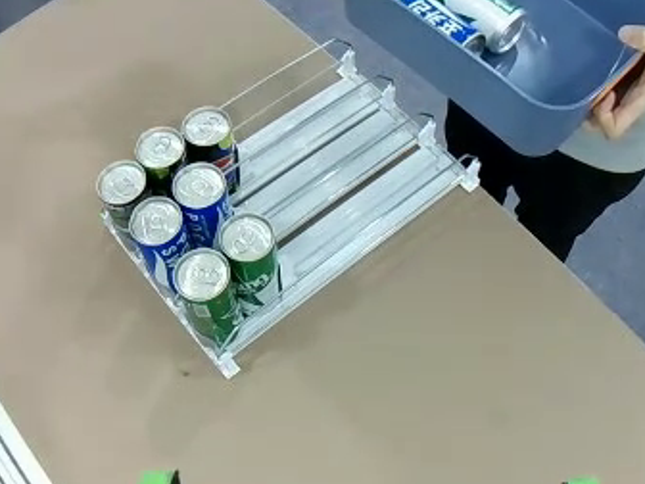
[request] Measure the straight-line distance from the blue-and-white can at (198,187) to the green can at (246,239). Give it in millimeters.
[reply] 75 mm
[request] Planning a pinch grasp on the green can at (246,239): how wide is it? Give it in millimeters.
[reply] 46 mm
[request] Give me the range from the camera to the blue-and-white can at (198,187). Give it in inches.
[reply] 25 in
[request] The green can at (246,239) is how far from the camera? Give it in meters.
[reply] 0.62 m
